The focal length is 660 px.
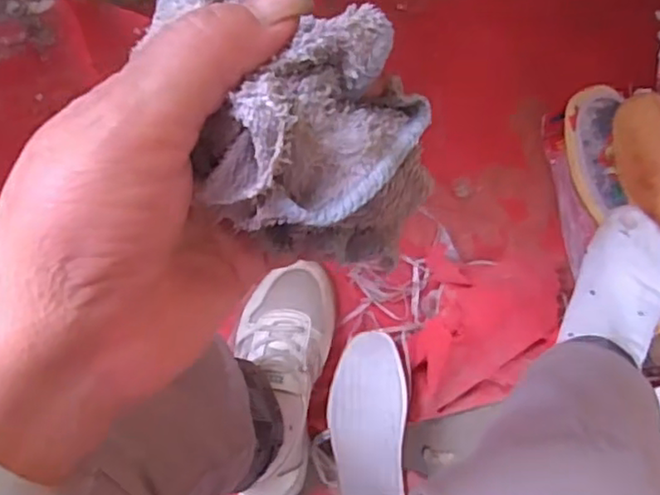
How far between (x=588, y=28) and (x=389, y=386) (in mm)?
466

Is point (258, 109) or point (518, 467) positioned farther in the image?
point (518, 467)

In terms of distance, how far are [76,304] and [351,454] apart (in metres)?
0.478

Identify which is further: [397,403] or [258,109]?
[397,403]

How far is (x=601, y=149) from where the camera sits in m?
0.642

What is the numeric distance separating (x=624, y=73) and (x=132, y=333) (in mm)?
697

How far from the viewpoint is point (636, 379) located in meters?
0.481

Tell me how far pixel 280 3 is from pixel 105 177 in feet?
0.203

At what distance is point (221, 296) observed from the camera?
0.210 m

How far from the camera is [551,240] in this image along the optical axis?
679 millimetres

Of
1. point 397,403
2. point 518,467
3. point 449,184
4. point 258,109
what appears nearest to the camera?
point 258,109

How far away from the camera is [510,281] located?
63.8 centimetres

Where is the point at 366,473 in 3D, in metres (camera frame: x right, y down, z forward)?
(0.034, 0.204, 0.587)

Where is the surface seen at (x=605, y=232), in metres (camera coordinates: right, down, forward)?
(0.249, -0.013, 0.581)

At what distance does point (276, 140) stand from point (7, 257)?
6.9 cm

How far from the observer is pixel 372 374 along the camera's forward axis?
24.59 inches

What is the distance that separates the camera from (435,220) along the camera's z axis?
2.277 ft

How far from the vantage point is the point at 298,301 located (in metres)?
0.642

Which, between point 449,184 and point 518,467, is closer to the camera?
point 518,467

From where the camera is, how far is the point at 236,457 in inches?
17.79

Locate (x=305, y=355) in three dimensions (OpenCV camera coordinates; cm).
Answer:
(-2.1, 10.1, 61.7)

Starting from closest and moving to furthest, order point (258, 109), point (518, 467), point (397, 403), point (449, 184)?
point (258, 109) < point (518, 467) < point (397, 403) < point (449, 184)

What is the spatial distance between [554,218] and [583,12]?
0.249 meters
